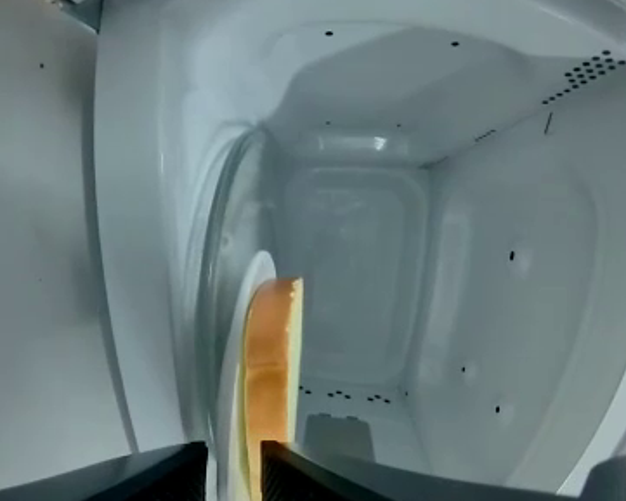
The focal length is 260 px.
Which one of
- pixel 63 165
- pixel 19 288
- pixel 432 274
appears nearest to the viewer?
pixel 19 288

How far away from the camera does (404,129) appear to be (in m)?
0.265

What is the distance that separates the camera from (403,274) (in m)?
0.347

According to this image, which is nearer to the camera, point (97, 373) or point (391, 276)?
point (97, 373)

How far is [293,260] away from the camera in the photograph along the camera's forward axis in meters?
0.329

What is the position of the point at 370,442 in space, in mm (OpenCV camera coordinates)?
(75, 202, 243)

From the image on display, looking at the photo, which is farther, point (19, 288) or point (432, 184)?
point (432, 184)

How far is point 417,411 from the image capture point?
293mm

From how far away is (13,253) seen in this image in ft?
0.180

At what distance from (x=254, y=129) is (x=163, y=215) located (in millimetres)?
126

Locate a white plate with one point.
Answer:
(236, 406)

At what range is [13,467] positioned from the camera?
0.109ft

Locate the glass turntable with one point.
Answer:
(208, 266)

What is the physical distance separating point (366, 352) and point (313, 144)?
0.876ft

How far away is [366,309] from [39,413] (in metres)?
0.344

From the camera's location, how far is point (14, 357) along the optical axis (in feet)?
0.162

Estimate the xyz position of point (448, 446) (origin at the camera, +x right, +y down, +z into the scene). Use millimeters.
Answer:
(154, 188, 223)

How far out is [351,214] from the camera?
33.9cm

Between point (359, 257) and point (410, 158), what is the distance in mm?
130
